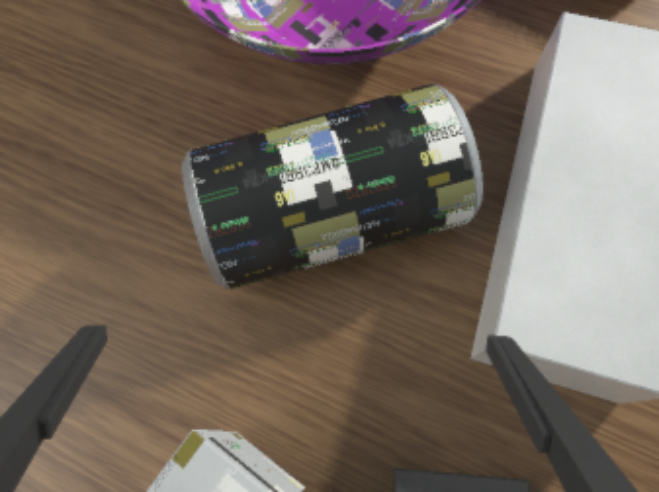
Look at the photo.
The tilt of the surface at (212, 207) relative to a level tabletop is 14°.
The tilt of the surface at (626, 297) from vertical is 90°.
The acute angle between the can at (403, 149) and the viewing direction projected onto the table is 78°.
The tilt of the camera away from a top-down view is 17°.
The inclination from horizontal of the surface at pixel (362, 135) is 10°.
